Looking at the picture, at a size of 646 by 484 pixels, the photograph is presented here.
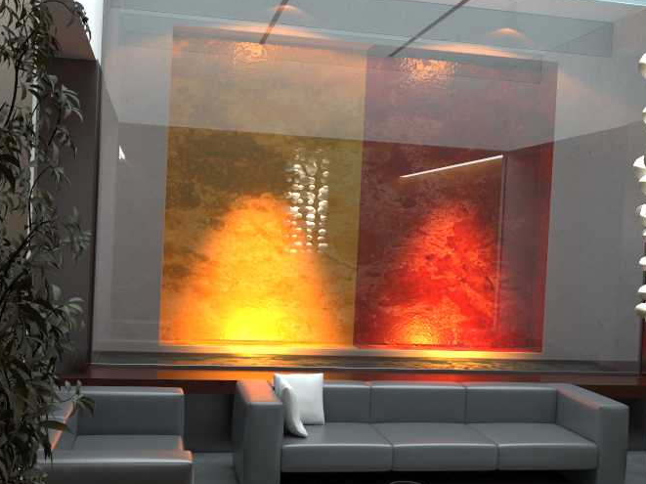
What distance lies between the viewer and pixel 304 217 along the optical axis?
7.44m

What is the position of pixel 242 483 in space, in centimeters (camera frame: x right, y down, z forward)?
(-52, 158, 565)

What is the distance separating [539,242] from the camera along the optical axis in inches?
309

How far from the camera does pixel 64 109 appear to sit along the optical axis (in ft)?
21.7

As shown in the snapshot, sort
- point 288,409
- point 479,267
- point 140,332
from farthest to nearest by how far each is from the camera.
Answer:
point 479,267 > point 140,332 > point 288,409

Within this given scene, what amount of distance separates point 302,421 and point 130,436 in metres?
1.23

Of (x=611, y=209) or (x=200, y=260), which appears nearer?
(x=200, y=260)

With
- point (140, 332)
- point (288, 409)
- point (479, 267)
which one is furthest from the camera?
point (479, 267)

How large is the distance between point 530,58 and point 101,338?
447cm

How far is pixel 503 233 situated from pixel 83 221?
3.63 metres

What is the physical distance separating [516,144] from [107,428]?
4325mm

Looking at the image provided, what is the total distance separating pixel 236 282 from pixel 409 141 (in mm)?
1944

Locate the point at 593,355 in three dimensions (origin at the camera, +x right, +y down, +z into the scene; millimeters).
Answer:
(2515, 1053, 7968)

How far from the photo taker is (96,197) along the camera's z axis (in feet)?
23.2

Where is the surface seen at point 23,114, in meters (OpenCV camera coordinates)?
(-1.19, -0.51, 3.51)

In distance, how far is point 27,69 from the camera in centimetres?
308

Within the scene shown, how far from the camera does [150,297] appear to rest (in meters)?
7.21

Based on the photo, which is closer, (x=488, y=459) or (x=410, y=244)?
(x=488, y=459)

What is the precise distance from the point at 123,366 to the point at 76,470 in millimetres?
3206

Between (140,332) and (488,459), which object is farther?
(140,332)

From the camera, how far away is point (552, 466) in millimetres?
5998

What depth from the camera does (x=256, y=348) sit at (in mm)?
7384

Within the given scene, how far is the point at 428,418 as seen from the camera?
6536 millimetres
